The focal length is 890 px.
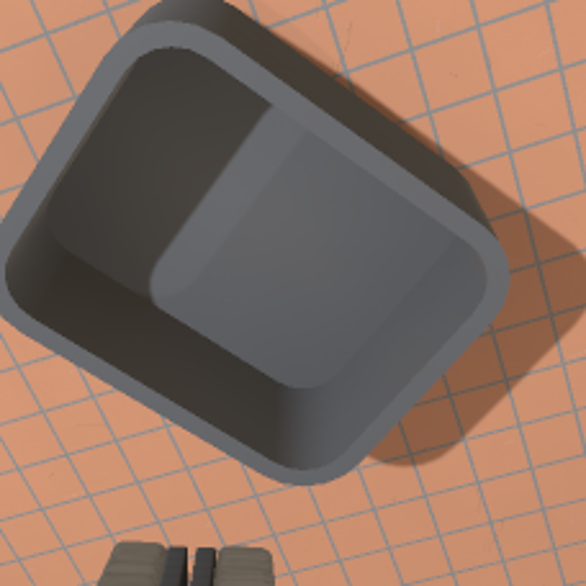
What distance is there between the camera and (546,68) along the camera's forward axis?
22.9 cm

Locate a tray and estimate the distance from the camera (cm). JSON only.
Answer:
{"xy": [245, 245], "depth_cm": 24.8}

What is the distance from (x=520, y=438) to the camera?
280mm

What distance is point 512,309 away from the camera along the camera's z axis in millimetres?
260

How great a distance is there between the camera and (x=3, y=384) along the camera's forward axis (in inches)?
10.73
